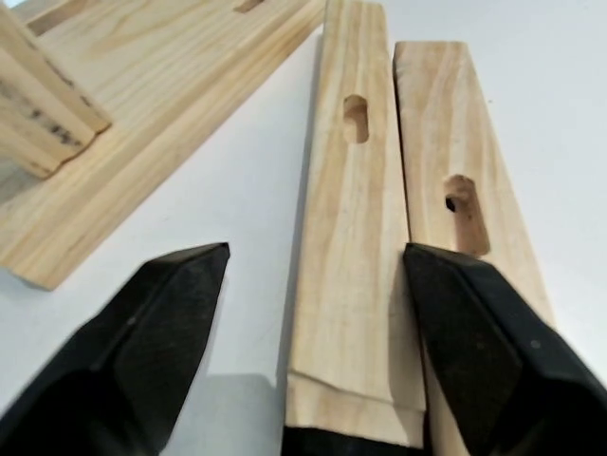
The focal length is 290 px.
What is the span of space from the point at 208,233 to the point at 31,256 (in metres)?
0.062

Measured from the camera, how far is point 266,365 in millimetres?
96

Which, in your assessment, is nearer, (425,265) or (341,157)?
(425,265)

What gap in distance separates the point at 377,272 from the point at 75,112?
0.128m

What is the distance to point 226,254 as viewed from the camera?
0.095 metres

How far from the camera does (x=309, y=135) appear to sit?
15.0cm

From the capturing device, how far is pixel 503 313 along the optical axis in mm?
55

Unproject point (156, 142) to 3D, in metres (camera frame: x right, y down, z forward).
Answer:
(-0.069, -0.045, 0.130)

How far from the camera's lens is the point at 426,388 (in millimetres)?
76

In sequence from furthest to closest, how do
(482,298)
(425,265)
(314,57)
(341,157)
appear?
(314,57) → (341,157) → (425,265) → (482,298)

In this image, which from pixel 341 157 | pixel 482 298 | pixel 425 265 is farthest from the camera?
pixel 341 157

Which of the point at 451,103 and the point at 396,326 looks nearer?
the point at 396,326

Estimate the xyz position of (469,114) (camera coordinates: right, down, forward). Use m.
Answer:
(0.068, -0.053, 0.121)

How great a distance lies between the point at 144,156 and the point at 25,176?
45 mm

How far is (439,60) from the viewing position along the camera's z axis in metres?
0.142

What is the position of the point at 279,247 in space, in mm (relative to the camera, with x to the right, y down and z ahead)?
(-12, 2, 118)

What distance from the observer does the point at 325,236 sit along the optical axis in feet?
0.314

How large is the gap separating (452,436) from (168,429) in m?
0.067

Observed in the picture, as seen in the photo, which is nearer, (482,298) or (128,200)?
(482,298)

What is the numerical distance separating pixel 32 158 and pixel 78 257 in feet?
0.132

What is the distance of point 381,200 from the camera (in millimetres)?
102

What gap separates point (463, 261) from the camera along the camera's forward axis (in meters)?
0.071

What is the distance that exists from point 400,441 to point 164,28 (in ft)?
0.755
